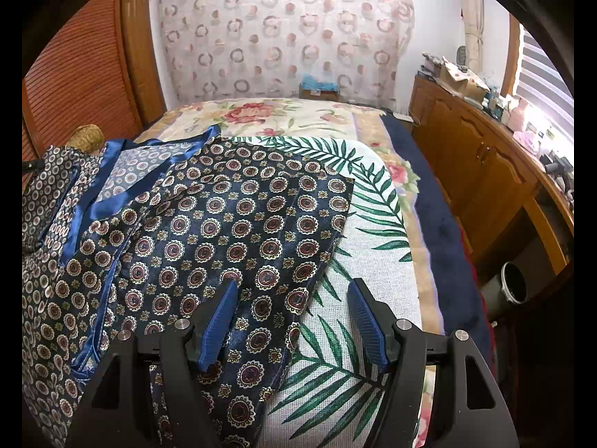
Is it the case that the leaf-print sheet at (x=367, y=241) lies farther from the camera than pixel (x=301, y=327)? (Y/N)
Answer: Y.
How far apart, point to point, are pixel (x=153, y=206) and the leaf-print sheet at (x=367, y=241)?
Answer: 7.0 inches.
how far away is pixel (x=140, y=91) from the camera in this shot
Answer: 33.5 inches.
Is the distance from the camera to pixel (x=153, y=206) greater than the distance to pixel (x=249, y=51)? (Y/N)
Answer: N.
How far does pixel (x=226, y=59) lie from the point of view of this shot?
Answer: 54.2 inches.
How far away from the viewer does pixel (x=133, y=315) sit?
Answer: 4.1 inches.
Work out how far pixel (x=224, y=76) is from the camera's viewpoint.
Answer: 59.4 inches.
